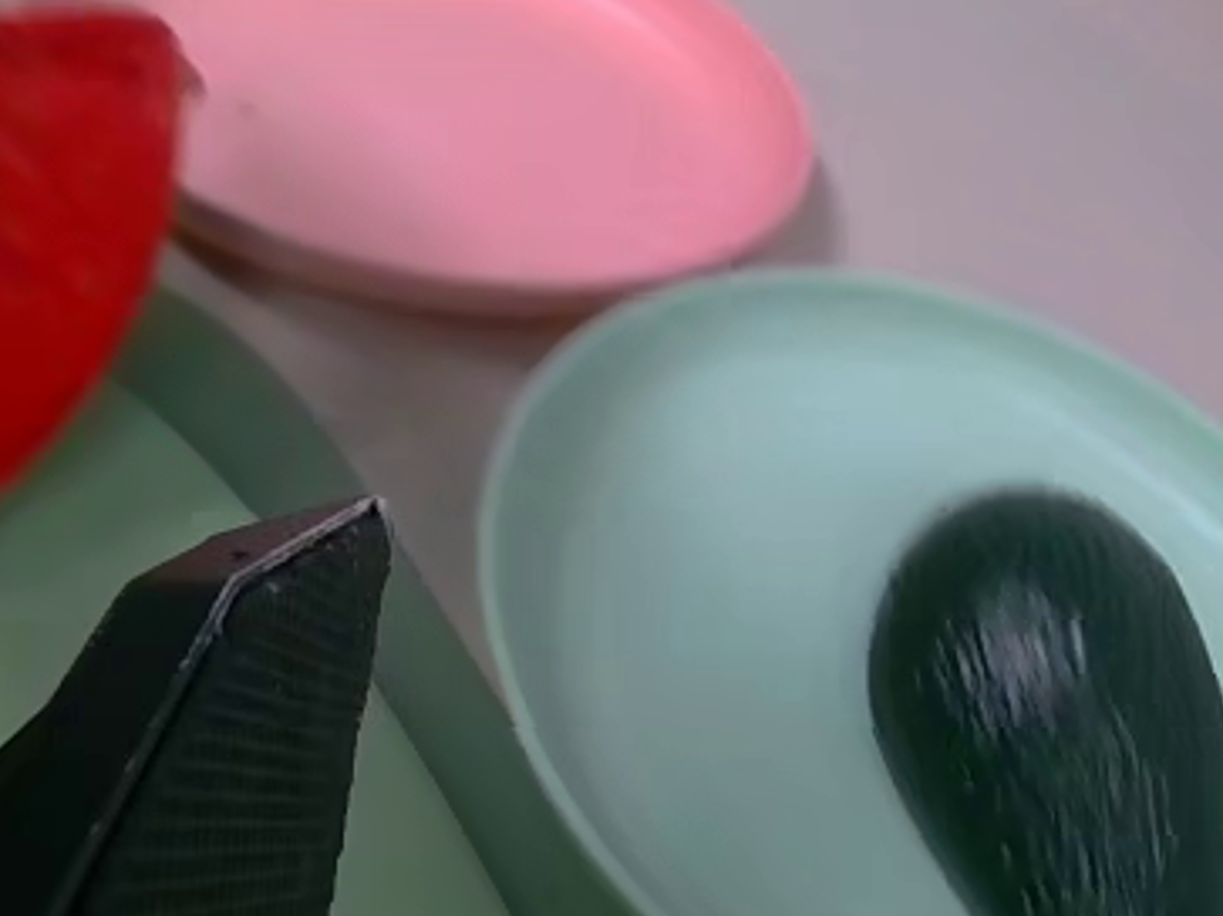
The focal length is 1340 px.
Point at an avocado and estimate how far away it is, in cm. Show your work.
Position in the image: (1049, 708)
Edges: (924, 834), (1220, 704)
Apparent size = sqrt((1220 - 924)**2 + (834 - 704)**2) = 323 px
Real size ~ 5.4 cm
Distance = focal length * real size / apparent size = 1340 * 5.4 / 323 = 22.4 cm
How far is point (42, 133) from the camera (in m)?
0.195
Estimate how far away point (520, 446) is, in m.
0.238
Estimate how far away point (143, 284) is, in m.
0.209
